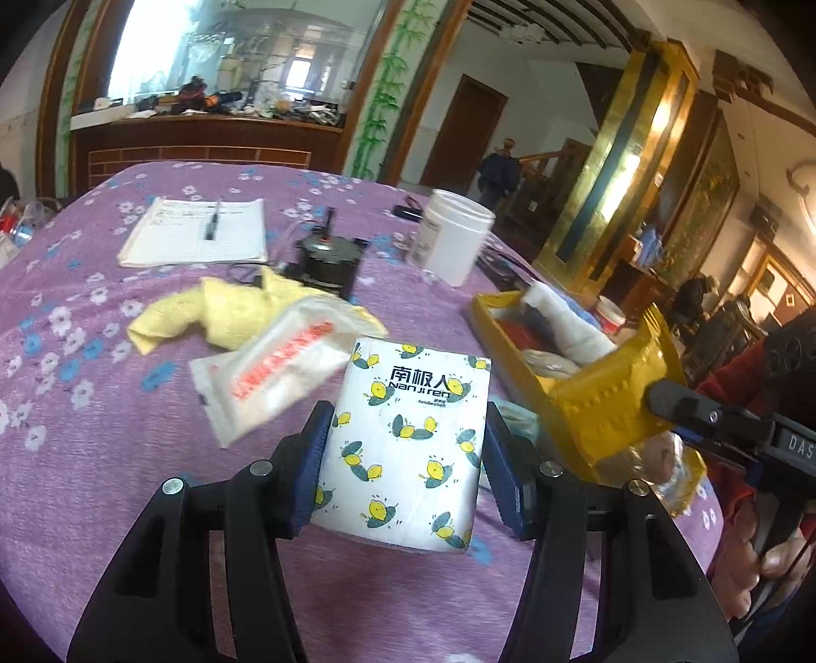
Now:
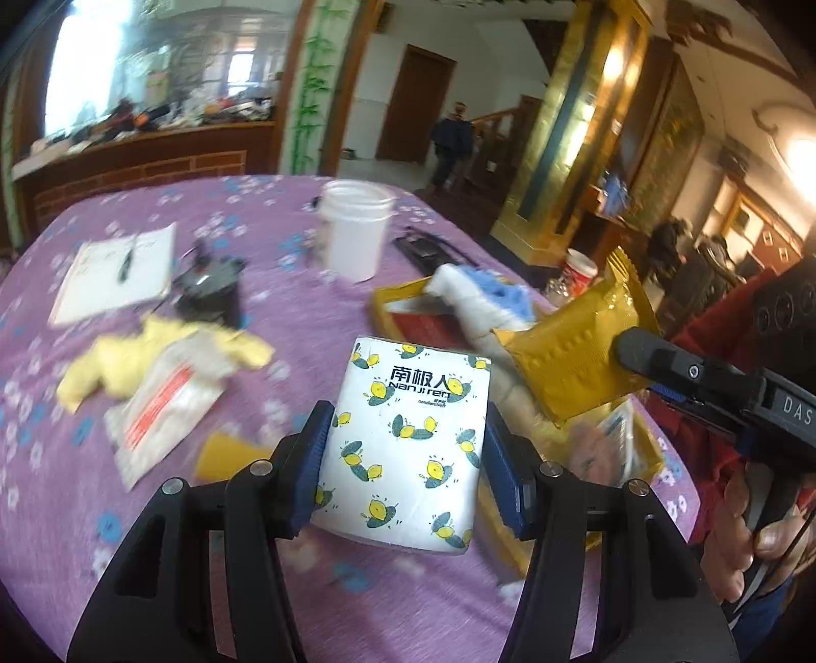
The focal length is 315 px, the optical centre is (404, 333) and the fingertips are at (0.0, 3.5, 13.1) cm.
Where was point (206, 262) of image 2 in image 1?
[325, 234]
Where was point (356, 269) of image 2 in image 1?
[451, 274]
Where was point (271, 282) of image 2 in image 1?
[375, 270]
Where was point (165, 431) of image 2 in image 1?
[281, 388]
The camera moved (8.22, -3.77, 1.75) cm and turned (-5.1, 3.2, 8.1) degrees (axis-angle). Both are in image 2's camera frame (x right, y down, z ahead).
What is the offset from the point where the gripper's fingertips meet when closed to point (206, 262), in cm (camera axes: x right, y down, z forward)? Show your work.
Same point in image 1: (325, 234)
Lens distortion: too large to triangulate
Estimated depth ~ 24.7 cm
Right of the camera ~ -18.4 cm
Down from the camera ~ -6.6 cm
From the fingertips = (right, down, depth) - fingertips = (-18.4, -6.6, 24.7) - (0.0, 3.5, 13.1) = (-18.4, -10.1, 11.6) cm
If I closed now, would that point be between the fingertips? no
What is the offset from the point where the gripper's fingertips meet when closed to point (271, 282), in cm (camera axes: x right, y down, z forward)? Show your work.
Same point in image 1: (375, 270)
Lens distortion: too large to triangulate
Estimated depth ~ 32.2 cm
Right of the camera ~ -14.6 cm
Down from the camera ~ -5.6 cm
From the fingertips = (right, down, depth) - fingertips = (-14.6, -5.6, 32.2) - (0.0, 3.5, 13.1) = (-14.6, -9.1, 19.1) cm
If I closed now, would that point be between the fingertips? no
